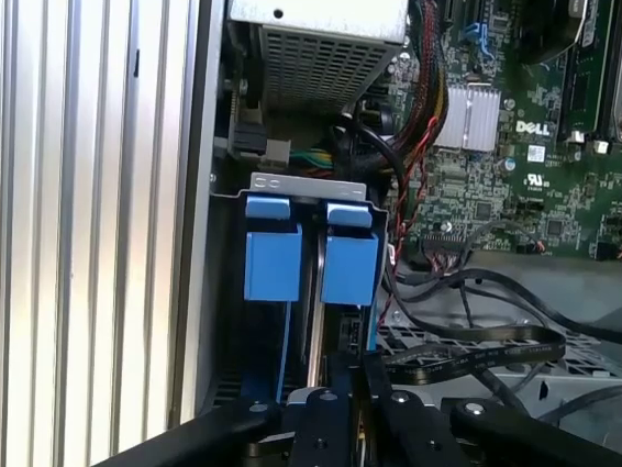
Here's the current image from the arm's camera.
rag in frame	no
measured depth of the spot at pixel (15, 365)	30.2 cm
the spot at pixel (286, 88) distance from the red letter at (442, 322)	no red letter in view
